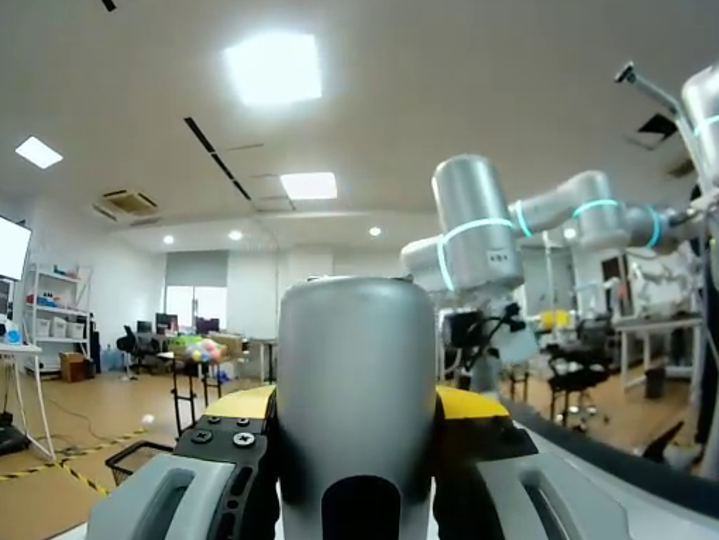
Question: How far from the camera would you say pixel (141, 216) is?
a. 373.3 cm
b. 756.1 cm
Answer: a

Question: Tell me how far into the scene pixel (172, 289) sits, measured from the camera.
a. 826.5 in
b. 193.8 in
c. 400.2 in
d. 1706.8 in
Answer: b

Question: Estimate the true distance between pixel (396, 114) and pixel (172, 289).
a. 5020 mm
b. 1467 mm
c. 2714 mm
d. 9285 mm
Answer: a

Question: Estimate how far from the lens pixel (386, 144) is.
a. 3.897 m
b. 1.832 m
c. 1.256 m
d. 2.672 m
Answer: d

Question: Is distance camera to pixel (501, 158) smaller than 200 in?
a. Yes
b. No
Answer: a

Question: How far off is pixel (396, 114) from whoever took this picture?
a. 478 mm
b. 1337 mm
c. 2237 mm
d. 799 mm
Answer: c

